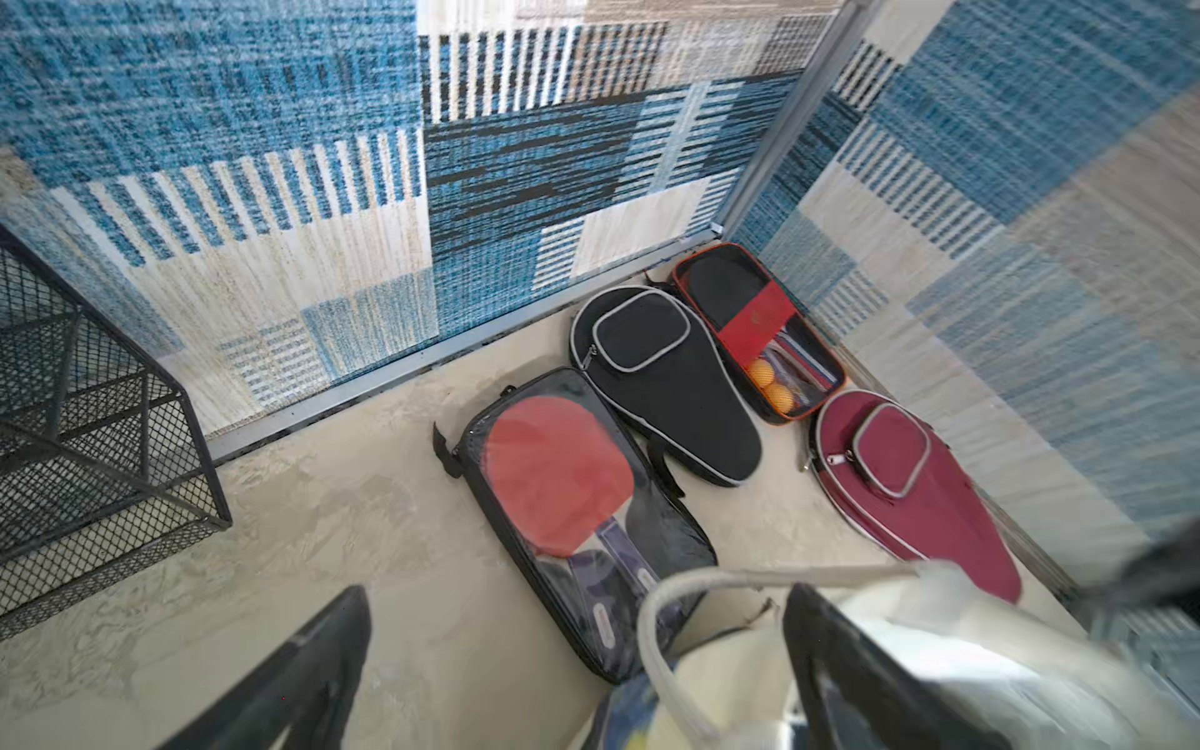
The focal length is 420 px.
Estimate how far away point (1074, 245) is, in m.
0.470
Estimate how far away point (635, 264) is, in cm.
69.0
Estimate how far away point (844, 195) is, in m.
0.638
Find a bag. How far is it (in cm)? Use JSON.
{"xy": [594, 532], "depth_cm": 42.3}
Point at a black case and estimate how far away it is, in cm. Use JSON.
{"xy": [652, 365], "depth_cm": 53.6}
